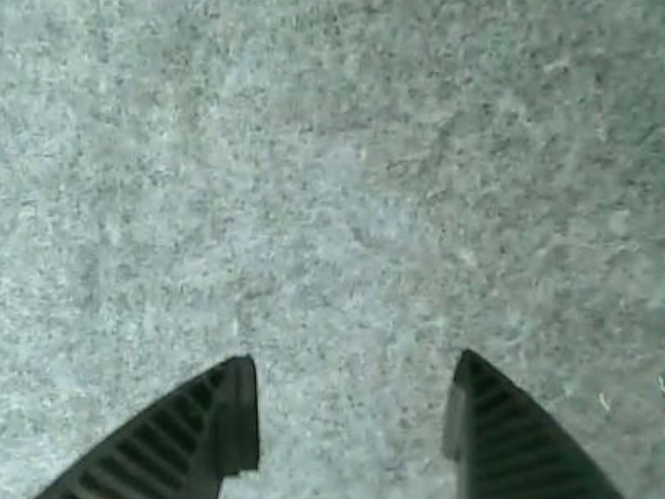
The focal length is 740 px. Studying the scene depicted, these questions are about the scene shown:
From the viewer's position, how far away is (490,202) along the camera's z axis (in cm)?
18.7

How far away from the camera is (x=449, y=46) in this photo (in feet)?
0.571

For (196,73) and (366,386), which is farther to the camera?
(366,386)

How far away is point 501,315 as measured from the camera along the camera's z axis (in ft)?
0.648

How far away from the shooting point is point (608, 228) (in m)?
0.191

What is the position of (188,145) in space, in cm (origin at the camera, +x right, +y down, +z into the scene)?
(-3.5, -2.5, 17.8)

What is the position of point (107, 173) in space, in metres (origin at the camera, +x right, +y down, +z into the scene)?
(-0.055, -0.019, 0.179)

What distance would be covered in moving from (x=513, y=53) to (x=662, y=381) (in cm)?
10.0

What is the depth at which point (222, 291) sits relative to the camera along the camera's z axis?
191mm

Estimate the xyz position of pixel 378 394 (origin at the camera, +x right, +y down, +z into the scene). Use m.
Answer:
(0.013, 0.040, 0.204)

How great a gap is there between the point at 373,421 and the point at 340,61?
0.098m

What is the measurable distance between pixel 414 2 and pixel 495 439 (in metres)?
0.104

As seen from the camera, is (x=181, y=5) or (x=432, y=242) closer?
(x=181, y=5)

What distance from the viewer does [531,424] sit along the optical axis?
11.2 centimetres

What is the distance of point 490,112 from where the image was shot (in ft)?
0.590

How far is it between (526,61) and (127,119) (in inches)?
3.74

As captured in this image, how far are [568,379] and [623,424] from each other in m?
0.022

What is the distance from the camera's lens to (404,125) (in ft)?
0.588

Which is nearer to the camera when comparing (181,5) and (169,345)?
(181,5)

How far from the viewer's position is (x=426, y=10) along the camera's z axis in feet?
0.562

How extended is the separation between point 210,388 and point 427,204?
0.280 feet
